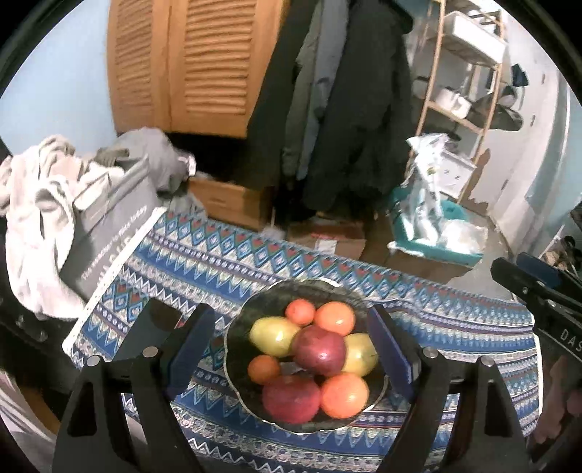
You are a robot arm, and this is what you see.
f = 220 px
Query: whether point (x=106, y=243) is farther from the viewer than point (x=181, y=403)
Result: Yes
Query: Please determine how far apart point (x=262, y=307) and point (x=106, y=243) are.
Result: 0.355 m
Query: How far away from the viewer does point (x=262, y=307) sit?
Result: 0.342 m
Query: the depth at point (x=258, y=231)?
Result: 0.953 m
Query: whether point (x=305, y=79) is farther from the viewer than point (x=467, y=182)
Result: No
